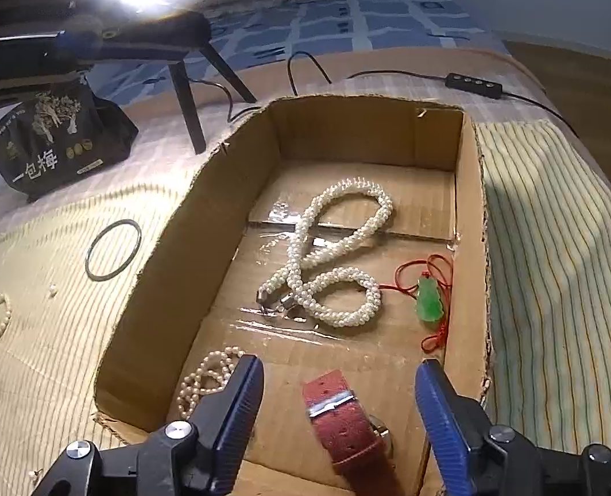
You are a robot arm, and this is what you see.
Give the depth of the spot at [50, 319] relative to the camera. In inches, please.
It's 10.8 inches away.
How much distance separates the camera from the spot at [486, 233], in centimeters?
About 15.7 centimeters.
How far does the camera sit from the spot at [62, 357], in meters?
0.242 meters or so.
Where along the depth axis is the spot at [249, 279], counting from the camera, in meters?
0.244 meters or so.
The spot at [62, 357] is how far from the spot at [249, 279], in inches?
I get 7.3 inches.
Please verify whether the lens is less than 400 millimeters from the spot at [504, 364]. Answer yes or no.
yes
